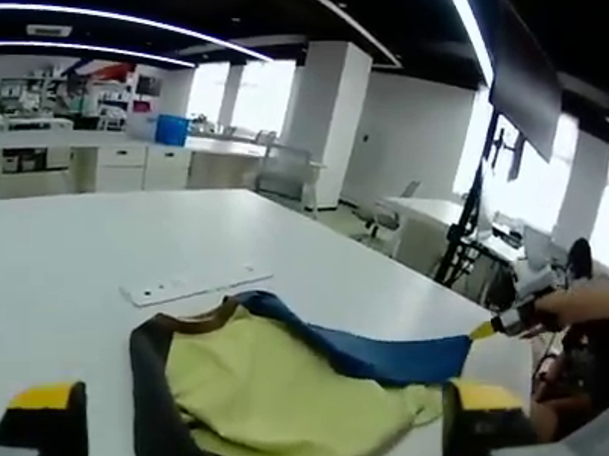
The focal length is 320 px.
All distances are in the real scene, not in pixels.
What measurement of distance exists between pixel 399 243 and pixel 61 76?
5.985m

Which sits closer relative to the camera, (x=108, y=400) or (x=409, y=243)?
(x=108, y=400)

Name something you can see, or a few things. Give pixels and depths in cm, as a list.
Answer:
- yellow-green garment [279, 405]: 32.1 cm
- monitor stand [465, 228]: 101.4 cm
- flat white strip [197, 287]: 51.9 cm

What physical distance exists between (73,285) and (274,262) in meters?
0.424

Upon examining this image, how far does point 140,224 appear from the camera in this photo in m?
0.700

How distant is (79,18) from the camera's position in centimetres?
361.1

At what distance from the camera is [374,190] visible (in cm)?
536.8

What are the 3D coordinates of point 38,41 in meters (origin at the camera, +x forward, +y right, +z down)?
(3.538, -4.635, -3.629)

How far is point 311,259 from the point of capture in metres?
0.787

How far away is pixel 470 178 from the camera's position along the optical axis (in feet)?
14.810

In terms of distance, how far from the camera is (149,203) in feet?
2.858

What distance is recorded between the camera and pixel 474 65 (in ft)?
12.435

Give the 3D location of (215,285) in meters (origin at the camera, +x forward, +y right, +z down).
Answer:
(0.541, -0.155, 0.101)

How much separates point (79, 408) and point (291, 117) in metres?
5.138

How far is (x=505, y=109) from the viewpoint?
0.713 metres

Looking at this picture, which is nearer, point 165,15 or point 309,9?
point 309,9

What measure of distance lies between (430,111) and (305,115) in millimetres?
2096

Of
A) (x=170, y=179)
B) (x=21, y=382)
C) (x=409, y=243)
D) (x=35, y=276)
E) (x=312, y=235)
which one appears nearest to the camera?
(x=21, y=382)
